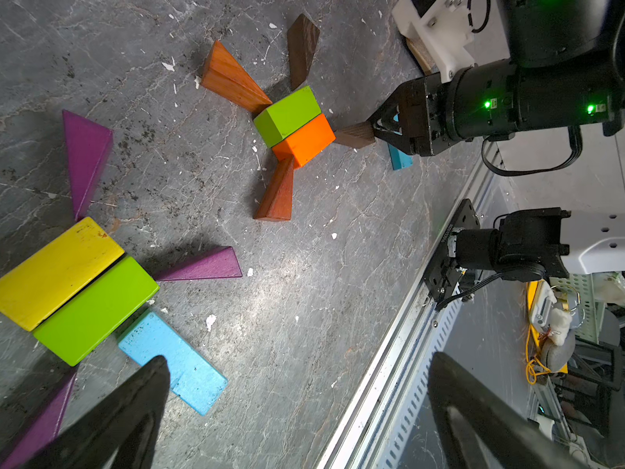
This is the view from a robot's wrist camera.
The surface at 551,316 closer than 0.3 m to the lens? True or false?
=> False
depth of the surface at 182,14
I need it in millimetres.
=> 213
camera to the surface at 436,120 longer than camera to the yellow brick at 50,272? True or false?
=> True
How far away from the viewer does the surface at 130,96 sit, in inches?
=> 7.5
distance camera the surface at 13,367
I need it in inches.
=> 6.0
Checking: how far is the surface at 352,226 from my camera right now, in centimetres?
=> 33.0
